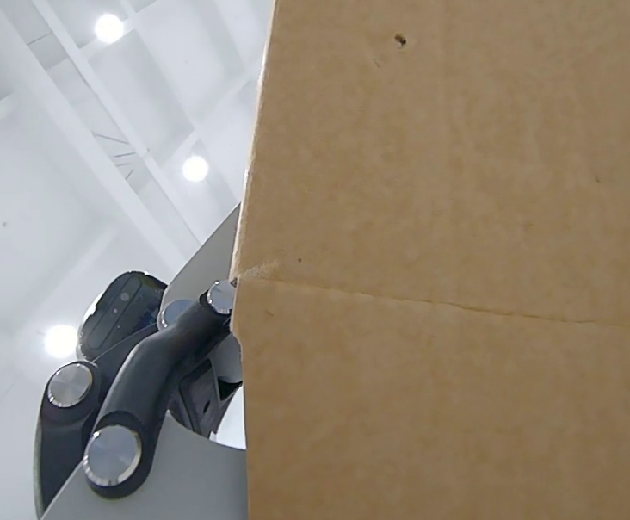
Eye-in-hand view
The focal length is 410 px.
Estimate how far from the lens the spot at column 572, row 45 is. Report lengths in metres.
0.071
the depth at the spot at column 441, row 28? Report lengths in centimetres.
7.1
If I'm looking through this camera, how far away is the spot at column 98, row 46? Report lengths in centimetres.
393.3
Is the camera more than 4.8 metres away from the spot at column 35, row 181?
No
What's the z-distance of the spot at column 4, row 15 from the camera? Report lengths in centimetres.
325.0
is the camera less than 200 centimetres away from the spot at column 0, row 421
No
